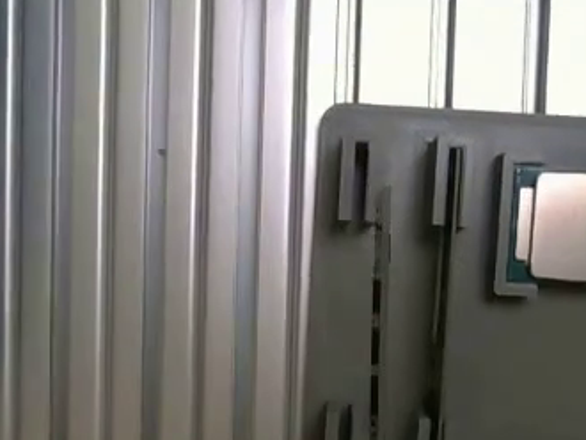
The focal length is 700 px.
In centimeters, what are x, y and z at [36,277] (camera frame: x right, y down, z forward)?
(-11.0, 2.5, 30.1)

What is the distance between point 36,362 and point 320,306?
0.409 feet

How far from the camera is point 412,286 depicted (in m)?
0.288

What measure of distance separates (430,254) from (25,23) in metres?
0.197

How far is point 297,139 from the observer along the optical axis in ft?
0.986

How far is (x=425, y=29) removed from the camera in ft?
0.990

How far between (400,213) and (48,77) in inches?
6.28

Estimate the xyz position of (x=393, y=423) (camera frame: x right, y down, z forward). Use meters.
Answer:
(0.042, 0.085, 0.284)

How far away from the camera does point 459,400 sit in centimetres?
28.4

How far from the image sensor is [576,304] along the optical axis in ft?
0.933

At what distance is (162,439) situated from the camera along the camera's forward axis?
0.293m

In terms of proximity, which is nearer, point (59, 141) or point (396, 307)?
point (396, 307)

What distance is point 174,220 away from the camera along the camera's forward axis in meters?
0.301

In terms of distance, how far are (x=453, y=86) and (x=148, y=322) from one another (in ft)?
0.537

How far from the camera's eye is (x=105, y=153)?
0.306 metres

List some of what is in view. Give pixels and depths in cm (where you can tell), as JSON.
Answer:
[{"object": "grey fixture plate", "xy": [528, 398], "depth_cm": 28.3}, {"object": "ram", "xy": [377, 329]}]
